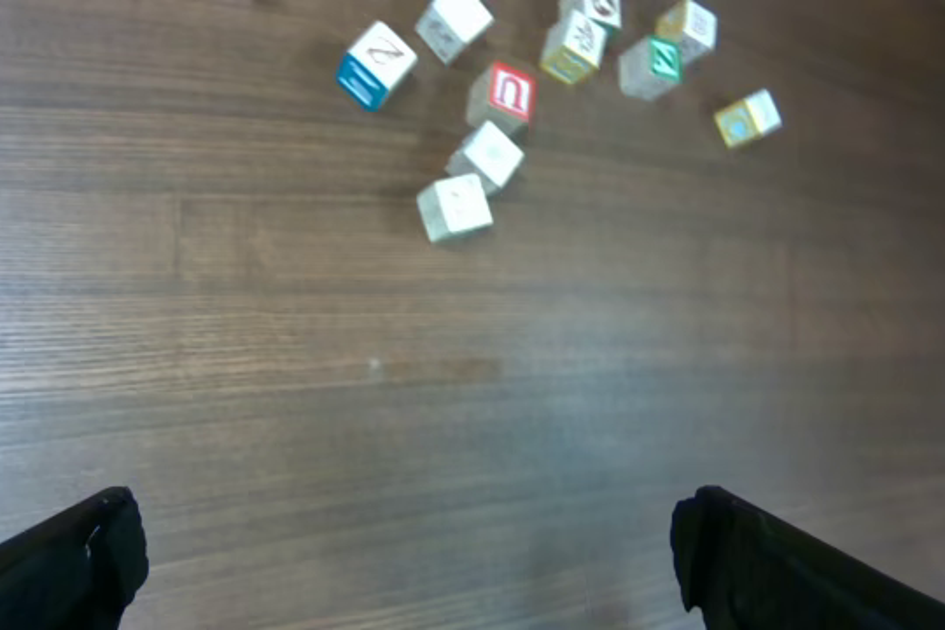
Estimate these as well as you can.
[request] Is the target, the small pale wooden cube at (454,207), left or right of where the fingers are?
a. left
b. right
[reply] b. right
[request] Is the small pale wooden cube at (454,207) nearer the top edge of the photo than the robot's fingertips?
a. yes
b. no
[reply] a. yes
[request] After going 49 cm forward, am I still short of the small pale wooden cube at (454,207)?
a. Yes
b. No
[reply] b. No
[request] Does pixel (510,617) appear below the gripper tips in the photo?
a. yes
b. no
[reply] a. yes
